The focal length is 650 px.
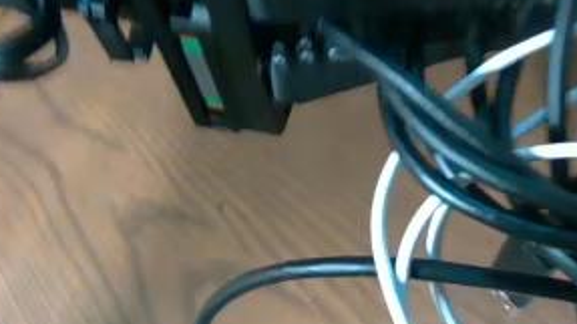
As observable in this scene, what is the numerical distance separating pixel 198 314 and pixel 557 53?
0.811ft

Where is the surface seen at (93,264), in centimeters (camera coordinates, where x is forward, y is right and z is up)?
(47.2, -13.4, -7.2)

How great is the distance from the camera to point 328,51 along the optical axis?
147 millimetres

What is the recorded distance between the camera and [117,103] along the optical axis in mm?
546

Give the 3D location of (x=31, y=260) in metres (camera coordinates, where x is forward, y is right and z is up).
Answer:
(0.540, -0.200, -0.079)

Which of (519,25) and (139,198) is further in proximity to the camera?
(139,198)

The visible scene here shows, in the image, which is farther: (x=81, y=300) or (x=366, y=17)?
(x=81, y=300)

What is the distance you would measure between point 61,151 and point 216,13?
0.476 m

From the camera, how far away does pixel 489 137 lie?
125 mm

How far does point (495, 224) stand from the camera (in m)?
0.122

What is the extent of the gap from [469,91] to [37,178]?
516mm

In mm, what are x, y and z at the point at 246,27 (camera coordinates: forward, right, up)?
(141, -8, 28)

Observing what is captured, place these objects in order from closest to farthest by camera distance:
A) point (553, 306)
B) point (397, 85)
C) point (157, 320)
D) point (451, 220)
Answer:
point (397, 85) → point (553, 306) → point (451, 220) → point (157, 320)

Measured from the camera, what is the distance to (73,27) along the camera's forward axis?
681 mm

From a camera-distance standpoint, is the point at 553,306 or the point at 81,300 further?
the point at 81,300

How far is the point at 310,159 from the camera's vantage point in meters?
0.357

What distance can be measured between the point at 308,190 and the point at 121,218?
176 mm

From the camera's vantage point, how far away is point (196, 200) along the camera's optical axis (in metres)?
0.417

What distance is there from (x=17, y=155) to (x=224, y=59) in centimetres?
54.6

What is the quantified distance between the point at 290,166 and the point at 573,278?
257 millimetres

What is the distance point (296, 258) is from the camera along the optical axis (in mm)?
333

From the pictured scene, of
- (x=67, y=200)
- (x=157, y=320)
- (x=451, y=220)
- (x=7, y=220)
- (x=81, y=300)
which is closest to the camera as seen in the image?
(x=451, y=220)

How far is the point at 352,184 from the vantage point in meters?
0.327
